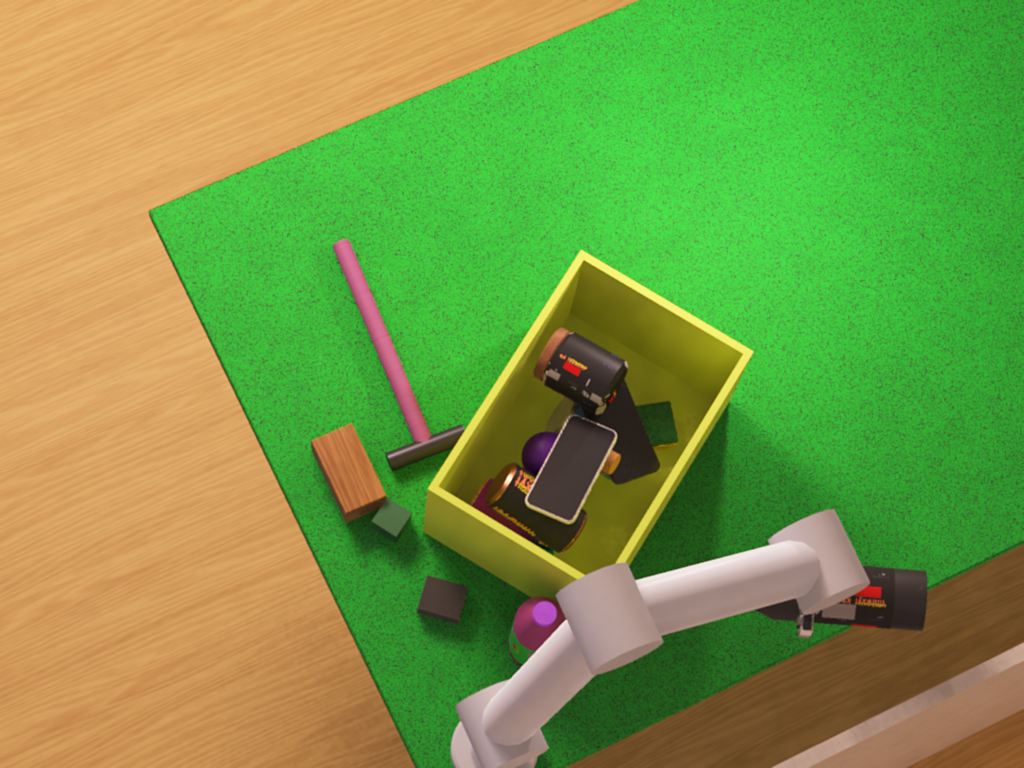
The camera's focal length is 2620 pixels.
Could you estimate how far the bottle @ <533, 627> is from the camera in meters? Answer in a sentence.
The camera sees the bottle @ <533, 627> at a depth of 3.32 m.
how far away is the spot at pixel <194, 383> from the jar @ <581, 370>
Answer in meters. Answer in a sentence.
Going straight from the jar @ <581, 370> to the spot at pixel <194, 383> covers 1.31 m.
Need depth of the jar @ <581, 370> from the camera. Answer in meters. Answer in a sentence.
The z-distance from the camera to the jar @ <581, 370> is 3.37 m.
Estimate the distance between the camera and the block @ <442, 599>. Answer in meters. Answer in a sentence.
The depth at the block @ <442, 599> is 3.46 m.
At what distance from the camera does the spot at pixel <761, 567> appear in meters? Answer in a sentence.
In this image, the depth of the spot at pixel <761, 567> is roughly 2.94 m.
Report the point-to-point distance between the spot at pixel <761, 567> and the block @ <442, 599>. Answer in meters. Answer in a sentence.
The direct distance between the spot at pixel <761, 567> and the block @ <442, 599> works out to 0.65 m.
